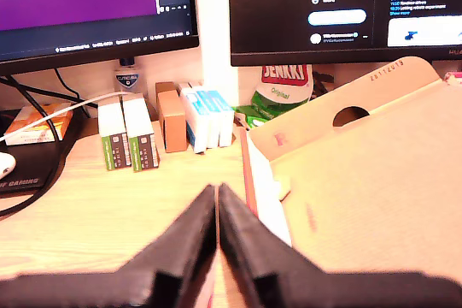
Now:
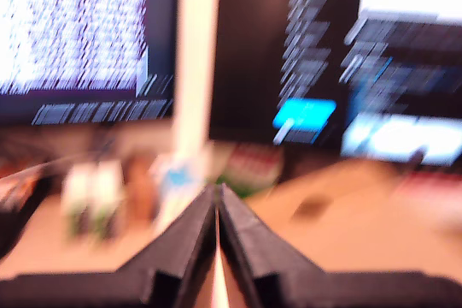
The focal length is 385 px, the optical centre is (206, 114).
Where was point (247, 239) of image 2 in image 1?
on the gripper
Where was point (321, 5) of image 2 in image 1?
out of view
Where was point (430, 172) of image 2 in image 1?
out of view
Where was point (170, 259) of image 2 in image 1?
on the gripper
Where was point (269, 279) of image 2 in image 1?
on the gripper
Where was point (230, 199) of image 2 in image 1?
on the gripper
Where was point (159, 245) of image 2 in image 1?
on the gripper
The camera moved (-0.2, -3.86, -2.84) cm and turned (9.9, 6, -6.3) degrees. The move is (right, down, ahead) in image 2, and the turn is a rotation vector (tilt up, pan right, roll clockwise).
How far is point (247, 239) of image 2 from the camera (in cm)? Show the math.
Same point in image 1: it moves with the camera, so can't triangulate
Estimated depth ≈ 9.2 cm
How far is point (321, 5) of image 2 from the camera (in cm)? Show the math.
Same point in image 1: out of view, so can't triangulate
Estimated depth ≈ 50.9 cm
